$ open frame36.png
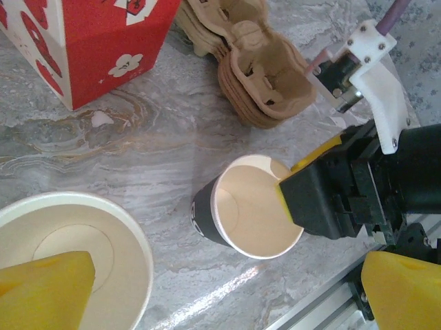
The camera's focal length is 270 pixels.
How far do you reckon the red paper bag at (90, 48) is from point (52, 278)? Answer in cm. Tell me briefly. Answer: Somewhere around 18.4 centimetres.
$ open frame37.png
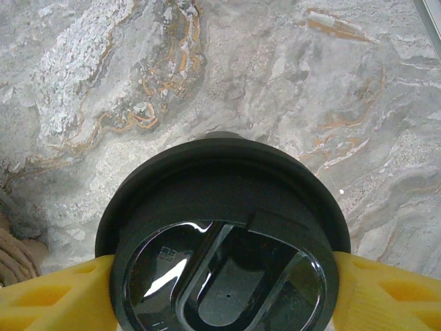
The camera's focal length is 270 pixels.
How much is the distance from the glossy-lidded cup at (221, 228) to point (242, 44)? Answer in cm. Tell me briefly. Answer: ~16.6 centimetres
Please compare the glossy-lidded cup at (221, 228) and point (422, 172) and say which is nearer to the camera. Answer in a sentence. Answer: The glossy-lidded cup at (221, 228) is nearer.
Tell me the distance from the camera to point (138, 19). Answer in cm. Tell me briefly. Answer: Depth: 19.8 centimetres.
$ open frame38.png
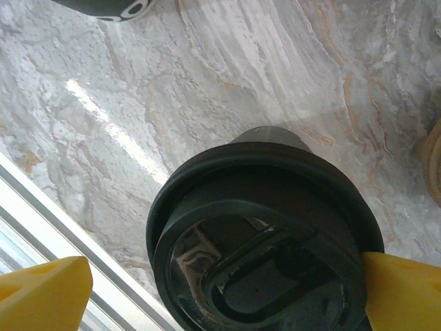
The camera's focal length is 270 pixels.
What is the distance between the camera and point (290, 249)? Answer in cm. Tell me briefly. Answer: Looks like 8.2 centimetres.
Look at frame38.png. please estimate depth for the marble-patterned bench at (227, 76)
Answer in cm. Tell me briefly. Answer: Estimated at 19.5 centimetres.
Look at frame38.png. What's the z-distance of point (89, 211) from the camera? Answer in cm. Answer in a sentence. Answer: It's roughly 22.5 centimetres from the lens.
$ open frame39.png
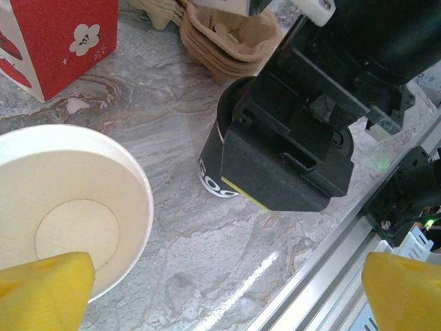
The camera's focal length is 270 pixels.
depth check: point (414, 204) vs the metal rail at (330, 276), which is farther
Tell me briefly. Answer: Point (414, 204), by depth.
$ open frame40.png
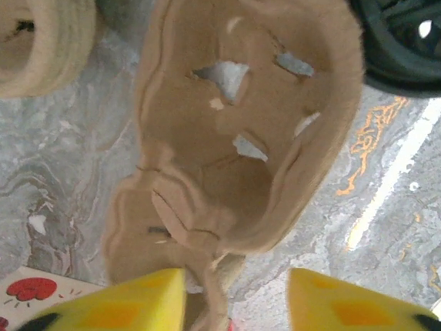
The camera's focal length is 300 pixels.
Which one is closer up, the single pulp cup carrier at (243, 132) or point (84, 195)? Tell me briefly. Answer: the single pulp cup carrier at (243, 132)
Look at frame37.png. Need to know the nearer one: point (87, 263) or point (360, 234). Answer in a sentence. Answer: Pretty sure it's point (87, 263).
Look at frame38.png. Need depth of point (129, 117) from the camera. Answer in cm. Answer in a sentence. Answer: Point (129, 117) sits about 20.5 centimetres away.
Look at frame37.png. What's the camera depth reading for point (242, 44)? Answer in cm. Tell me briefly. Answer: 20.2 centimetres, roughly.
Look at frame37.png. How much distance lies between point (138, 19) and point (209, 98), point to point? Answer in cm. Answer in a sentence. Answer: It comes to 7.8 centimetres.
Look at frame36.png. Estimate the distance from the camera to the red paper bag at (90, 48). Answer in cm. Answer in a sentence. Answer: Its depth is about 20.2 centimetres.
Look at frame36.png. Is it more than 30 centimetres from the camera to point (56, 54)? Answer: no
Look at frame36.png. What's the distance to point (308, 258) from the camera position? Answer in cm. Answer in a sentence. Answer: Its depth is about 36.5 centimetres.
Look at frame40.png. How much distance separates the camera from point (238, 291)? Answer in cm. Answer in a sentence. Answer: Its depth is about 22.3 centimetres.
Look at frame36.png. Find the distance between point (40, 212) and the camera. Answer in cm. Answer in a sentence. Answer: The depth is 14.8 centimetres.
